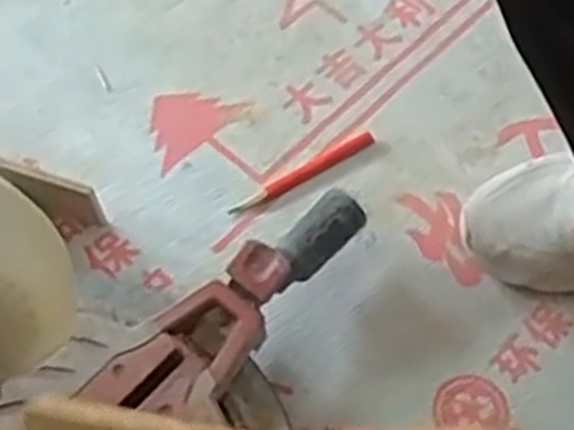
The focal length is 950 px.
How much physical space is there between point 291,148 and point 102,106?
0.532 ft

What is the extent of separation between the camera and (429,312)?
2.286 ft

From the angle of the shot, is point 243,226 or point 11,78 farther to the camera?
point 11,78

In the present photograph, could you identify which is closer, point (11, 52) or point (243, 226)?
point (243, 226)

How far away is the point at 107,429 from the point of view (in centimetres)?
55.9

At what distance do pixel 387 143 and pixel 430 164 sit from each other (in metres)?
0.040

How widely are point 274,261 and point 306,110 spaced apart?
0.195 metres

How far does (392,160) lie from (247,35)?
0.576 ft

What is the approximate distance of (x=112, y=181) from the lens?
30.11 inches

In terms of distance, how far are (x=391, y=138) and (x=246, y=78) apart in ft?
0.444

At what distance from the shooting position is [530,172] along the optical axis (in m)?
0.698

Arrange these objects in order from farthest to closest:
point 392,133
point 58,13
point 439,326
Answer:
point 58,13 → point 392,133 → point 439,326

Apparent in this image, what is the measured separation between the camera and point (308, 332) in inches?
27.42

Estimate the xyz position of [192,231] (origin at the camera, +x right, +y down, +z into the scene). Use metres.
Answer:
(-0.072, 0.013, 0.741)

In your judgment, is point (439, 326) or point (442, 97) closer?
point (439, 326)

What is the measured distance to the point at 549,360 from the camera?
2.189 feet

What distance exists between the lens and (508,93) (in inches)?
31.15

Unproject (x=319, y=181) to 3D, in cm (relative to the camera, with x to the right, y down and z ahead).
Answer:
(2.6, -2.7, 75.7)

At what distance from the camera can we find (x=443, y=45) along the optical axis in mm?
816

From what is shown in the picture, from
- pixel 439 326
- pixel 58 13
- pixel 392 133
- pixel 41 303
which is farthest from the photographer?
pixel 58 13

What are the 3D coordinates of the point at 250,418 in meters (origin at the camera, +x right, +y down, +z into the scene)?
(-0.023, 0.131, 0.615)

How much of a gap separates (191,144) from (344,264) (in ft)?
0.540

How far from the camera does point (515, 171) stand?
704 millimetres
